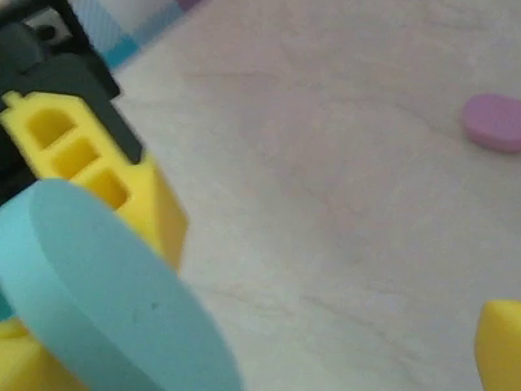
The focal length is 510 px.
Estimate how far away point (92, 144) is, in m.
0.131
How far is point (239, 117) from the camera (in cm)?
56.4
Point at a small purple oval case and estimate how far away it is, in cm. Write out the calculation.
Pixel: (500, 122)
Opposite edges: (499, 94), (499, 151)
Apparent size = 151 - 94 = 57 px
Actual size ≈ 4.8 cm
Depth = focal length · actual size / apparent size = 510 · 4.8 / 57 = 42.9 cm
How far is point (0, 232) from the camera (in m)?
0.077
